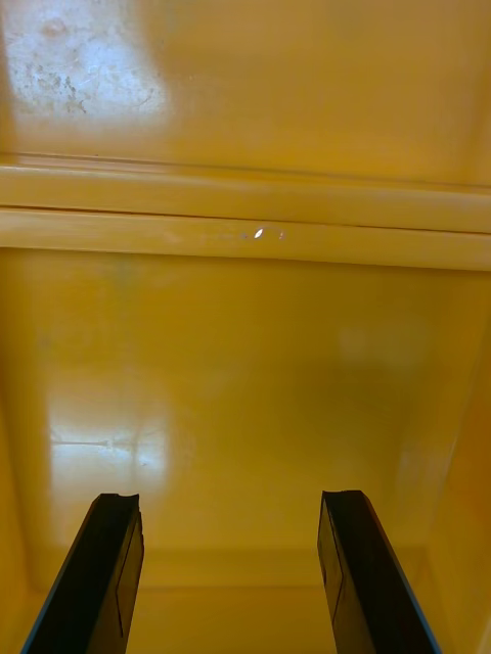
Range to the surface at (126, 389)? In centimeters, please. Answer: Somewhere near 25.0 cm.
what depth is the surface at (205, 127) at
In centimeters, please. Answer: 20.4 cm or so.
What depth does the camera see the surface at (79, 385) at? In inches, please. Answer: Around 9.8 in.
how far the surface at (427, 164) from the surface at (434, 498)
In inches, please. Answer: roughly 9.2 in
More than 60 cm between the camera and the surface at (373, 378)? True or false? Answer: false
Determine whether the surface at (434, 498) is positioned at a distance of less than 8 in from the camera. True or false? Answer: false
